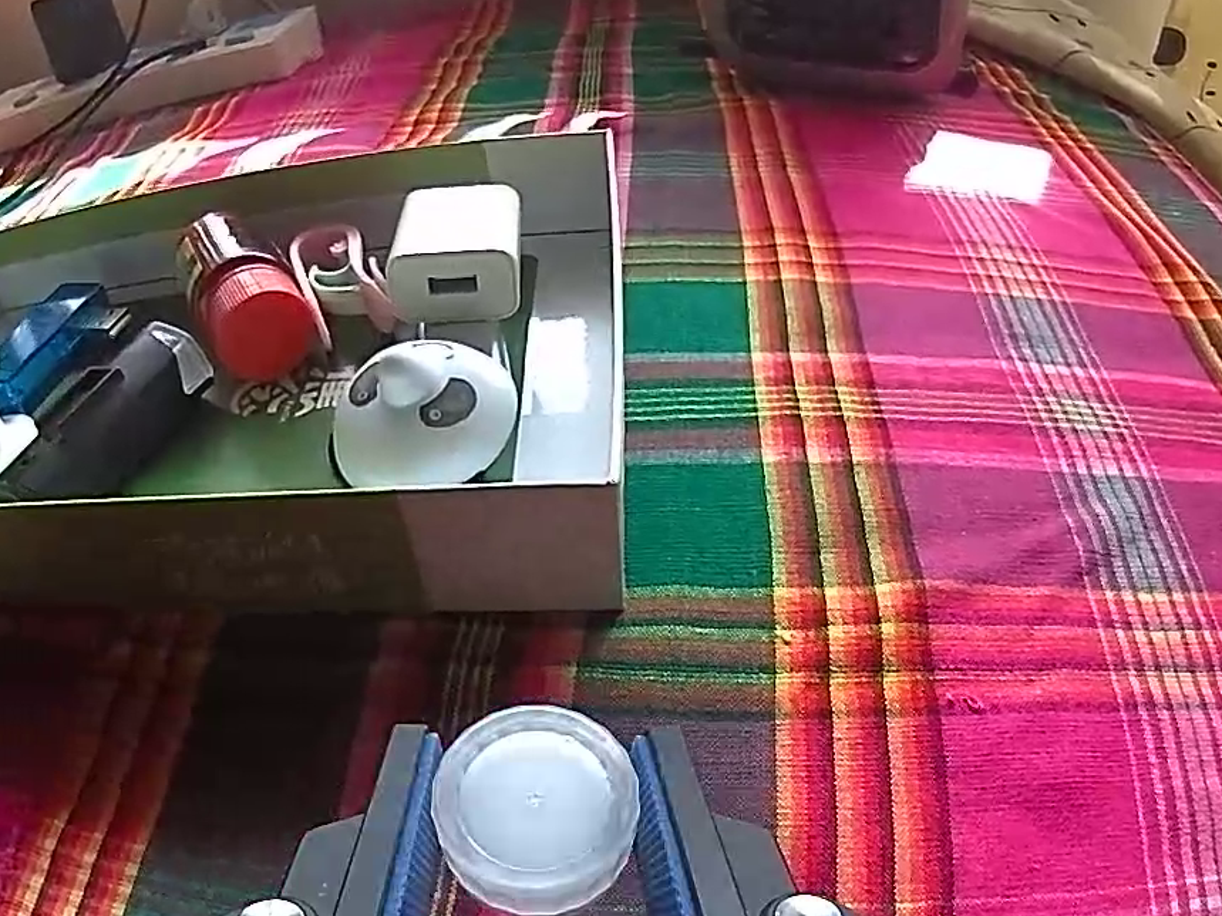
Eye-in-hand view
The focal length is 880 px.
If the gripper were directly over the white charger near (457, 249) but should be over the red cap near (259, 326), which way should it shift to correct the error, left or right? left
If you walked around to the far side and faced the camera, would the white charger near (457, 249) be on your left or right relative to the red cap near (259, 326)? left
